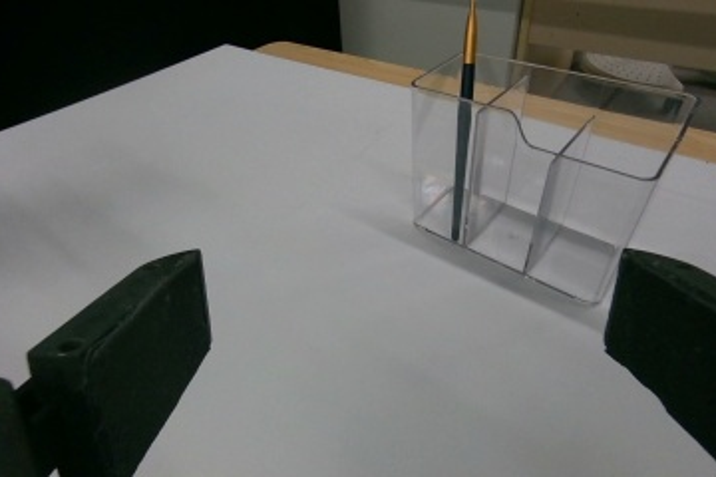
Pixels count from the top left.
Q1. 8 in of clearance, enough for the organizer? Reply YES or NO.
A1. YES.

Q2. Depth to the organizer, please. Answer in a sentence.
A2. It's about 10.1 in away.

